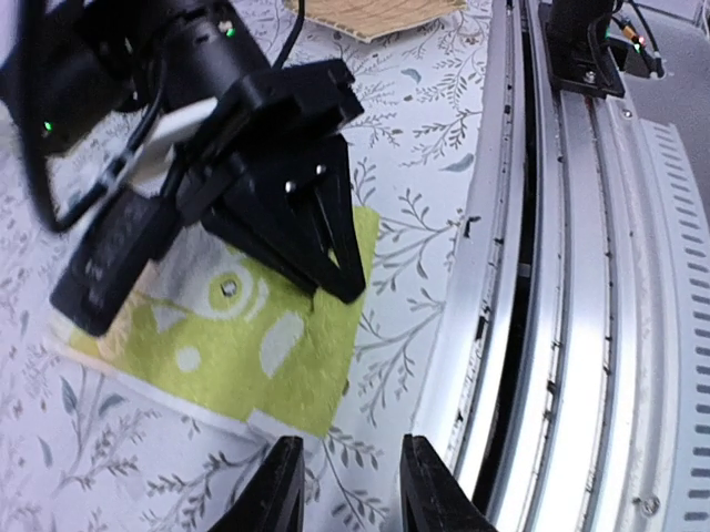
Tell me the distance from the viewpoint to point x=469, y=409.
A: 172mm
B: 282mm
A
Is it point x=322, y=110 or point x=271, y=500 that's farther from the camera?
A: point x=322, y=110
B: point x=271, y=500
A
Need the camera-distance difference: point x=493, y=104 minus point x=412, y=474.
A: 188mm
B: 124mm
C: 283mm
A
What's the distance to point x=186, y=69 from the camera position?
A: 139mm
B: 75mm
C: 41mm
A
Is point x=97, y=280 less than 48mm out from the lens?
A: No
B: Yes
A
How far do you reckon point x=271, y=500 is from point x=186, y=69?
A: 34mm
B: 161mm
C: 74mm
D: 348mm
B
